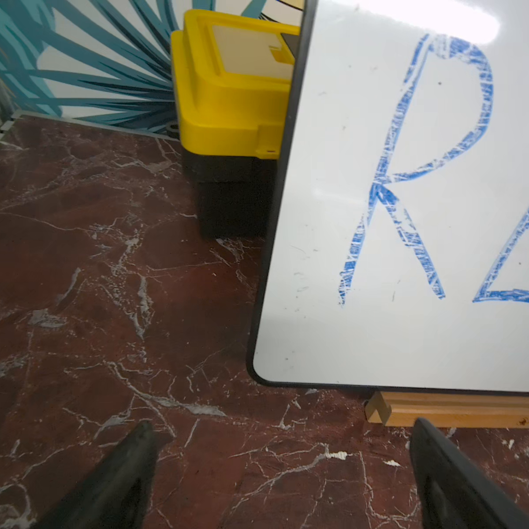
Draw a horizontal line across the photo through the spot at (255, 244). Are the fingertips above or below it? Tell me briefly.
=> In the photo, the fingertips are below the spot at (255, 244).
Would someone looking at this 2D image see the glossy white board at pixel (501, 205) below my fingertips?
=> No.
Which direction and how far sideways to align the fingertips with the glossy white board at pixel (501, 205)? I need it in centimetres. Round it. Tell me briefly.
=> 14 centimetres to the right, approximately.
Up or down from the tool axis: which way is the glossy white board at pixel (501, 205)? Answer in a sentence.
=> Move the gripper up.
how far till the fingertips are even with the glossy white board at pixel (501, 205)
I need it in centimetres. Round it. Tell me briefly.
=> About 13 centimetres, forward only.
